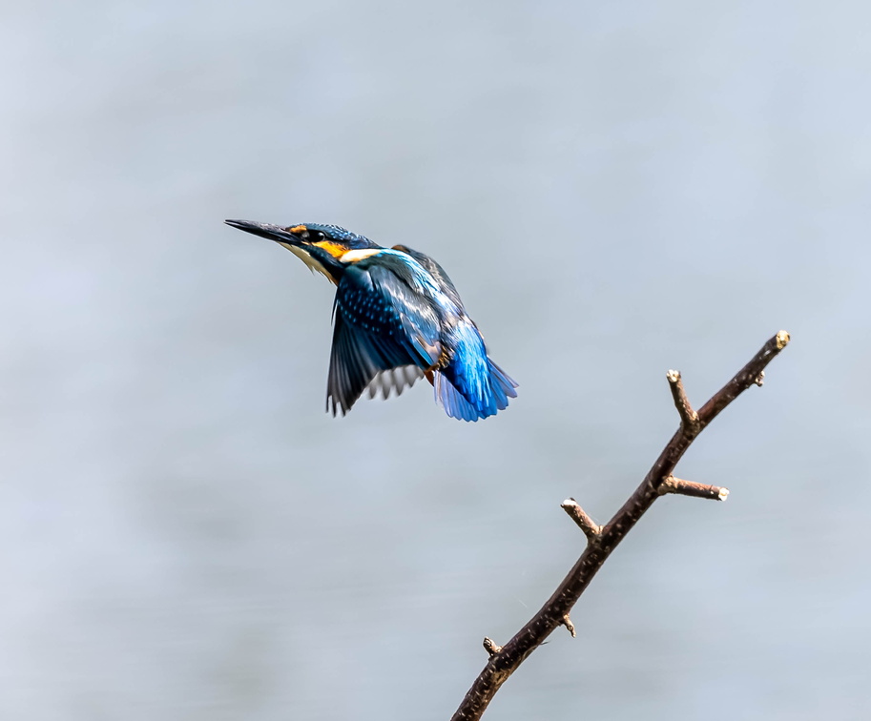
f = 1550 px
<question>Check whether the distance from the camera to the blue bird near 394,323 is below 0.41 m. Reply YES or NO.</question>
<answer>NO.</answer>
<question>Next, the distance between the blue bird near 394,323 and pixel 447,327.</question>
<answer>0.03 m.</answer>
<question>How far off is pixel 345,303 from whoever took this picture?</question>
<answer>0.74 m.</answer>
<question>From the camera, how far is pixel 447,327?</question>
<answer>0.73 m.</answer>
